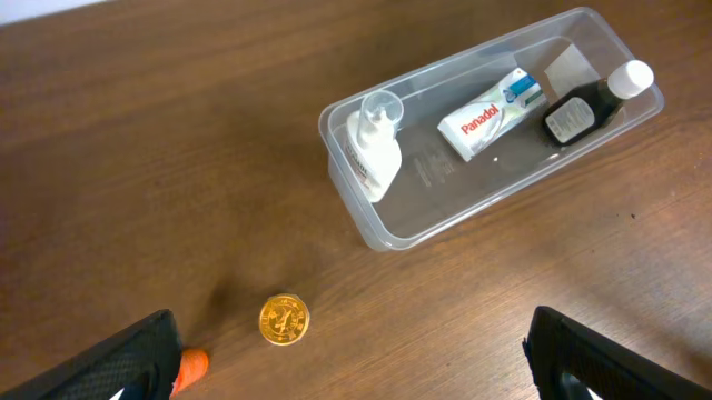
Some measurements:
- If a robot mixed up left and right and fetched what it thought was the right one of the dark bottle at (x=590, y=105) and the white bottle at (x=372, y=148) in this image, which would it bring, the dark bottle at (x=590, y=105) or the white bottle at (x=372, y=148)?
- the white bottle
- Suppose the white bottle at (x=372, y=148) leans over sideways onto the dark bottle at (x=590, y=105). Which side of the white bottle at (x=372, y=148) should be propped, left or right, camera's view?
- right
